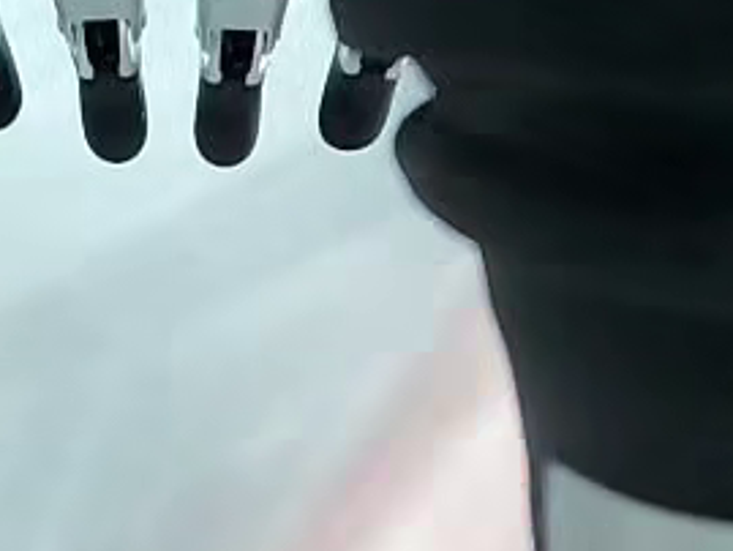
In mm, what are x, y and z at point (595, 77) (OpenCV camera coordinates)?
(14, -13, 60)

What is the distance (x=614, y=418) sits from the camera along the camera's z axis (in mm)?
74

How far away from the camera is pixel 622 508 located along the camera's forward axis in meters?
0.079

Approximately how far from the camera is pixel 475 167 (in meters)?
0.070

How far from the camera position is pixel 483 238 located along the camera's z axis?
7.3cm

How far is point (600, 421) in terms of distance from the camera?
0.247 ft

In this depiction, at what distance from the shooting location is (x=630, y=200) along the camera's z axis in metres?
0.063

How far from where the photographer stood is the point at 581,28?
0.192ft

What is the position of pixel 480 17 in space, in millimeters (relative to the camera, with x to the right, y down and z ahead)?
(7, -18, 62)

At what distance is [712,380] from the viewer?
0.069 m

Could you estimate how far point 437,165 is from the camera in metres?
0.074
